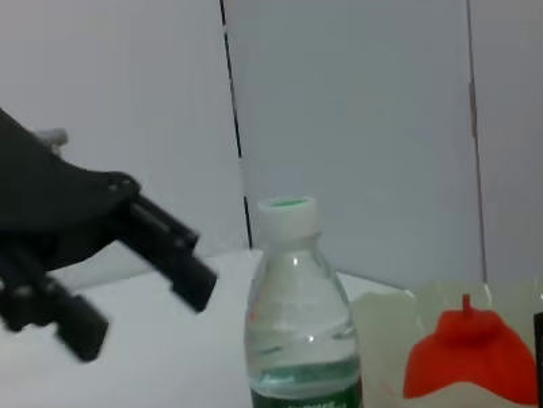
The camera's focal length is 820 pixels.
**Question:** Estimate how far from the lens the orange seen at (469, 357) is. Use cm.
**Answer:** 52.7 cm

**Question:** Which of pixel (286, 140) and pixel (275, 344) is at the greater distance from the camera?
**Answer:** pixel (286, 140)

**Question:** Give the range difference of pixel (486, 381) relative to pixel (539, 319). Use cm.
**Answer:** 9.9 cm

